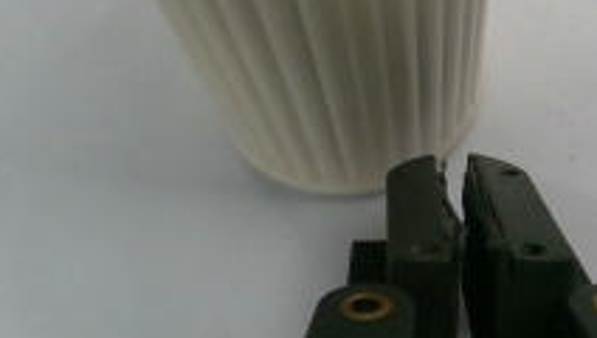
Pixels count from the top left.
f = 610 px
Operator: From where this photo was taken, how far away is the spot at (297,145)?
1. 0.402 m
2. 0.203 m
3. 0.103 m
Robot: 3.
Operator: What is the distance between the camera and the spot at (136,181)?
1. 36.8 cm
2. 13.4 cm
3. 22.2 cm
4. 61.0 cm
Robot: 2.
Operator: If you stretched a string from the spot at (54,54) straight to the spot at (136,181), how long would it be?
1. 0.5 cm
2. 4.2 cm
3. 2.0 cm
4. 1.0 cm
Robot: 2.
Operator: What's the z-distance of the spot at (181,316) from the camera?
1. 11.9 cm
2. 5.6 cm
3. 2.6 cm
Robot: 1.
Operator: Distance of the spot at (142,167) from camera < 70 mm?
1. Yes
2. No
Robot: 2.
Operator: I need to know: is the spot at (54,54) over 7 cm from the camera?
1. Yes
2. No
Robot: 1.
